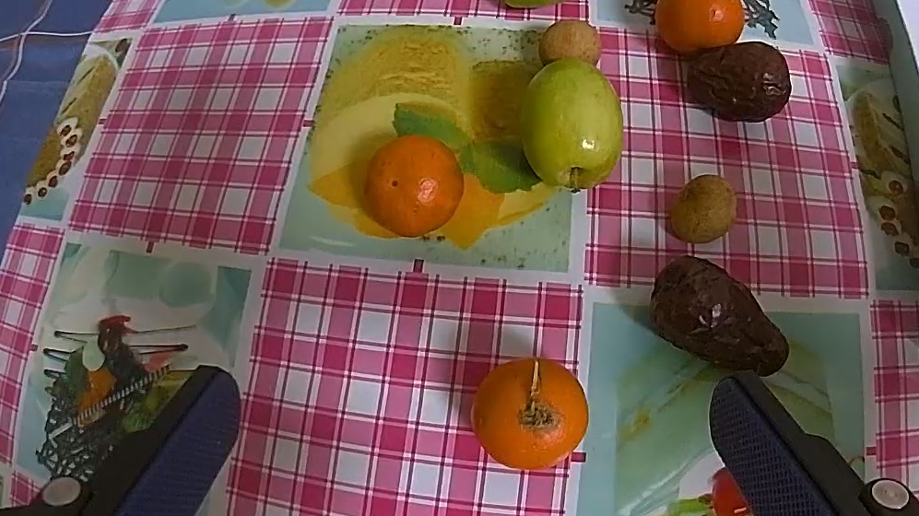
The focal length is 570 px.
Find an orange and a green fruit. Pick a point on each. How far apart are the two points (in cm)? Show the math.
Orange: pixel (412, 181), depth ≈ 19.2 cm
Green fruit: pixel (571, 107), depth ≈ 19.0 cm
Offset in the image plane ≈ 6.0 cm
Depth offset = 19.2 - 19.0 = 0.2 cm
Distance = √(offset in the image plane² + depth offset²) = √(6.0² + 0.2²) = 6.0 cm
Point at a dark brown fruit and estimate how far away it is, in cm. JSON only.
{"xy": [703, 310], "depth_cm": 16.5}
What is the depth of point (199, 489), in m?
0.084
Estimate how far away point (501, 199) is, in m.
0.216
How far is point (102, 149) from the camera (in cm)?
24.5
